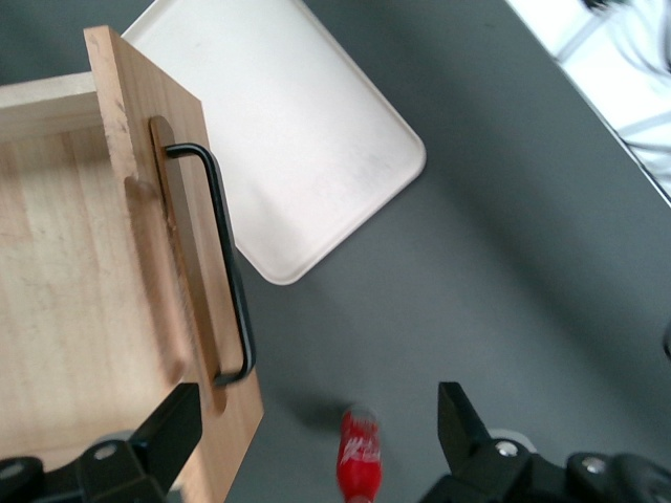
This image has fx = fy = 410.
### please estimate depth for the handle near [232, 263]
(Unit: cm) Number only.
22.4

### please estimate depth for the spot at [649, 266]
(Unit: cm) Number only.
52.1

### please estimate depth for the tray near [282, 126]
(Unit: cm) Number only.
52.4

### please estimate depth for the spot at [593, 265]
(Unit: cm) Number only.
52.5

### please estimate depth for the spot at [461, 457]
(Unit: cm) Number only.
11.0

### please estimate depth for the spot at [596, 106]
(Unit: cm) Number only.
50.1

